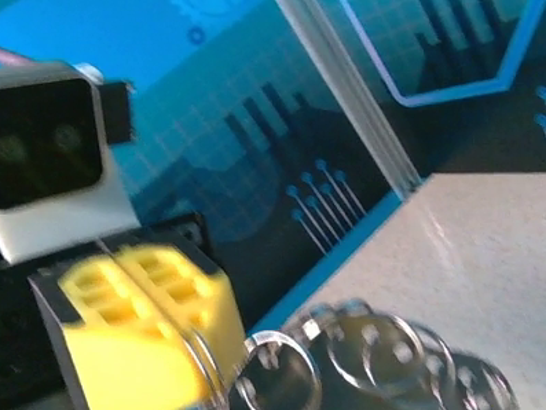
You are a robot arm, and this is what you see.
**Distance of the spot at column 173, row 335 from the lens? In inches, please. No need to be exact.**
5

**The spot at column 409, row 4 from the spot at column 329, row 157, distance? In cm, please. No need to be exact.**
30

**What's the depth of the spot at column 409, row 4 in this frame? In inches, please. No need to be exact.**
30

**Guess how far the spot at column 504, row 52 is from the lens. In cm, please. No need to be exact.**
70

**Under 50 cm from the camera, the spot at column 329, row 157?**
no

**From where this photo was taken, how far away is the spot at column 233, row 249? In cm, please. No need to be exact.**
90

